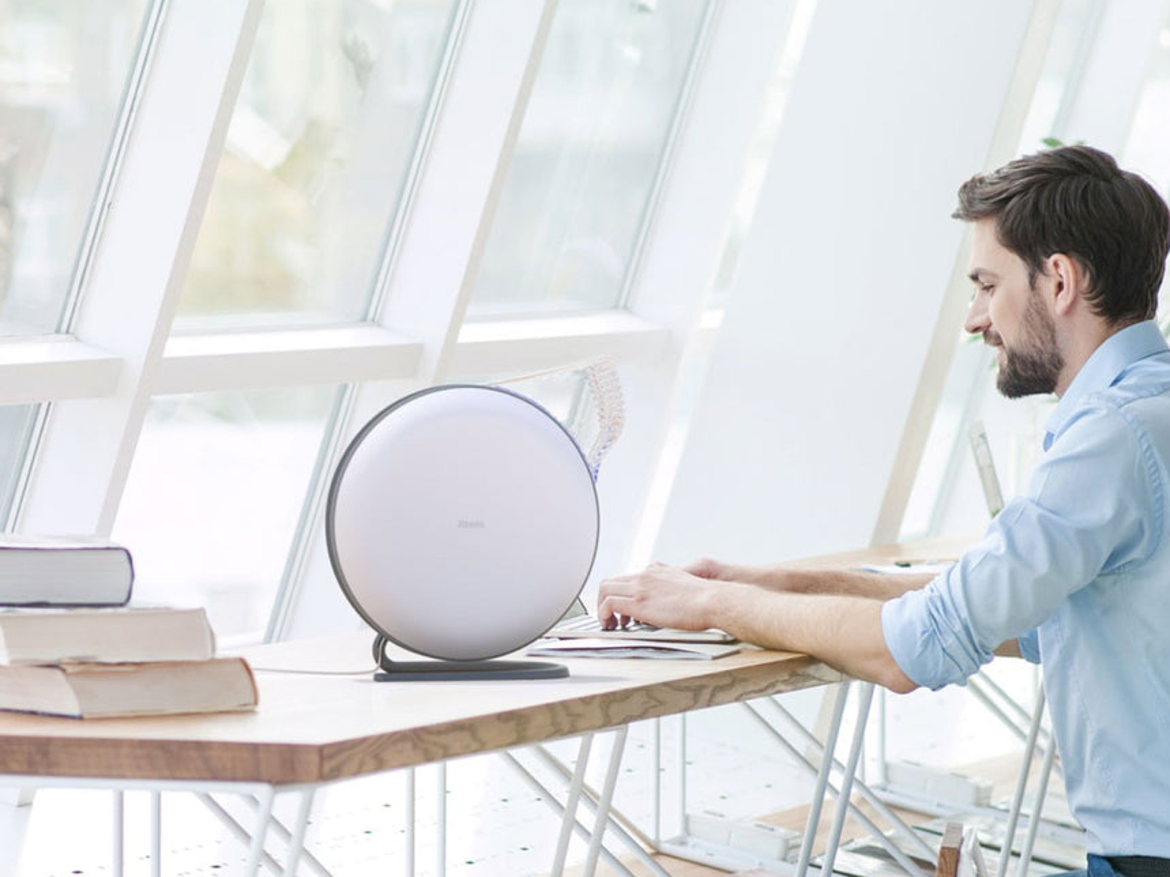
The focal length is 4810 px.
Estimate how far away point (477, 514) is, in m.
4.443
